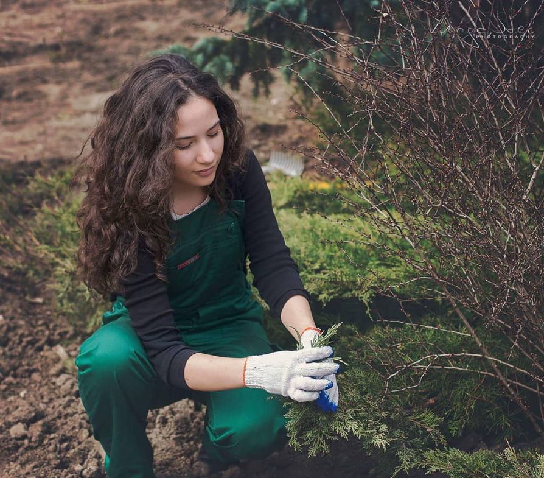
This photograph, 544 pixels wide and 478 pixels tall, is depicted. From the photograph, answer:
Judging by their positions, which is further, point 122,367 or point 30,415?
point 30,415

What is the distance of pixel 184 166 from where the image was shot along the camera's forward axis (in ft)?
7.47

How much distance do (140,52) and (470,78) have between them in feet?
11.7

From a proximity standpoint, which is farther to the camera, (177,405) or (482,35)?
(177,405)

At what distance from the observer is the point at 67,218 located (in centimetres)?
374

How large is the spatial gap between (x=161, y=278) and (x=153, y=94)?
0.60 meters

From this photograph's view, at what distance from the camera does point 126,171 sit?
2.34 meters

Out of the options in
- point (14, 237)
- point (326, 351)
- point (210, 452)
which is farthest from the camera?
point (14, 237)

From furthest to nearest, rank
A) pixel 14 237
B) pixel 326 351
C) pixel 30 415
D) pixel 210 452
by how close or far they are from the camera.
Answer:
pixel 14 237 → pixel 30 415 → pixel 210 452 → pixel 326 351

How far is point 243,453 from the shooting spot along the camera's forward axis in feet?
7.92

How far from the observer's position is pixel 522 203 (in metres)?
2.18

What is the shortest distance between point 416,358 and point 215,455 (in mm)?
792

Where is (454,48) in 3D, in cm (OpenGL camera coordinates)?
(57, 59, -222)

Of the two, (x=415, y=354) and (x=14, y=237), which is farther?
(x=14, y=237)

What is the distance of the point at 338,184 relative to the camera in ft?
12.5

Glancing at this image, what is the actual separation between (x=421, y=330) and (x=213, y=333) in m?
0.77

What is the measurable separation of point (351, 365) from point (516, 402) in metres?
0.56

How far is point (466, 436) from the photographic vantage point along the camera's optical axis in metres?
2.50

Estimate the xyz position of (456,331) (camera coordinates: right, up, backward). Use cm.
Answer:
(66, -33, -255)

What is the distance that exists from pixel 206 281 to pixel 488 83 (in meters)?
1.15

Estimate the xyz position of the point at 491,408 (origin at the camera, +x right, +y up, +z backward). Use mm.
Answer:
(743, -572, -2420)

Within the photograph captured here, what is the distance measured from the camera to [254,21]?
3734 mm

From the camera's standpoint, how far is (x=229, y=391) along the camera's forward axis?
246cm
